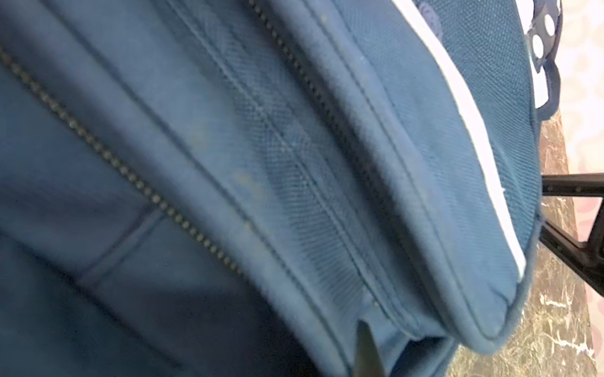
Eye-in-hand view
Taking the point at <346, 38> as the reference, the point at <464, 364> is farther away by 23.9 centimetres.
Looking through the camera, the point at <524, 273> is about 13.6 centimetres away.
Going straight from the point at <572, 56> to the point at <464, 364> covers 65.7 centimetres.
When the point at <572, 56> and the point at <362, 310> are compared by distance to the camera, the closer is the point at <362, 310>.
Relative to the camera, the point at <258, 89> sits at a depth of 7.2 centimetres.
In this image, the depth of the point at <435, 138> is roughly 10.1 centimetres.
